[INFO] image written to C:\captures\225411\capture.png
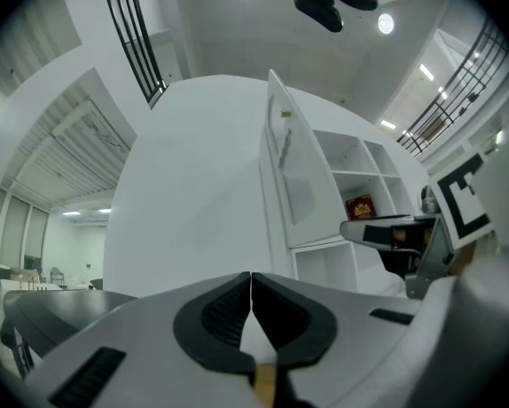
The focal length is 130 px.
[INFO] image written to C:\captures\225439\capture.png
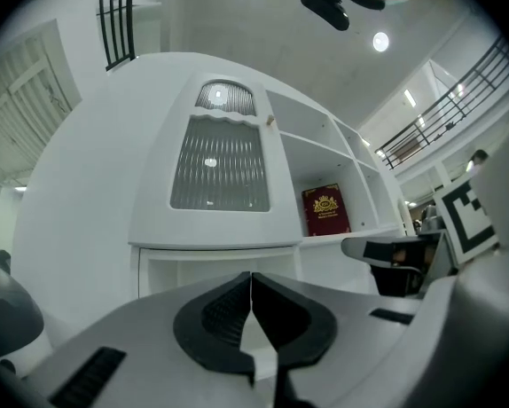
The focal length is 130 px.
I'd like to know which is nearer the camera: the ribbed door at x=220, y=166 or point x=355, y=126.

The ribbed door at x=220, y=166, it seems.

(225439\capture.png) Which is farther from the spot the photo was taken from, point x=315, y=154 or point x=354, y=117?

Point x=354, y=117 is the farther one.

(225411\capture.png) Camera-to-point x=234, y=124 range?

The camera is 42.4in from point x=234, y=124.

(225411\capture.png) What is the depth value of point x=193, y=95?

It's 51.0in away.

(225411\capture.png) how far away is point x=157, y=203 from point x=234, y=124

35.2in or so.

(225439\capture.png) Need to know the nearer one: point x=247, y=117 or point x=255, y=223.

Point x=255, y=223 is closest.

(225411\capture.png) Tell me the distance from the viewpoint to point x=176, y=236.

Depth: 27.1in.

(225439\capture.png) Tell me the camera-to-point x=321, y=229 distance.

It's roughly 19.8in from the lens.

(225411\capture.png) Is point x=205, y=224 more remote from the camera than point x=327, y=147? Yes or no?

no

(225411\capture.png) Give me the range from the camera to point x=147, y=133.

Looks like 39.7in.

